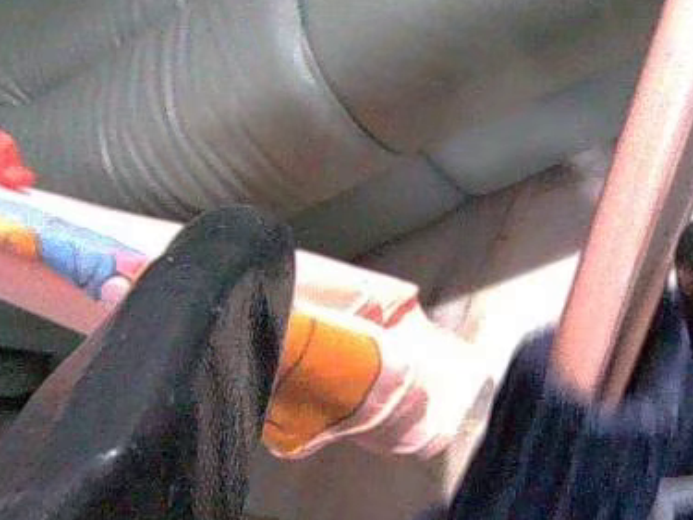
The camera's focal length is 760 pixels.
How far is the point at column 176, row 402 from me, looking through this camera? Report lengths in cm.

around 6.4 centimeters

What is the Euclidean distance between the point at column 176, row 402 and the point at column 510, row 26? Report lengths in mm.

around 548 millimeters

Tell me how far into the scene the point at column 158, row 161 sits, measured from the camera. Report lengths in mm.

around 673 millimeters

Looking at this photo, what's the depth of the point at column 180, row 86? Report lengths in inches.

around 26.3 inches

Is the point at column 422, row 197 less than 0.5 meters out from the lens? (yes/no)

no

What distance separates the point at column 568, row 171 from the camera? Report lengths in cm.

around 87.5 centimeters

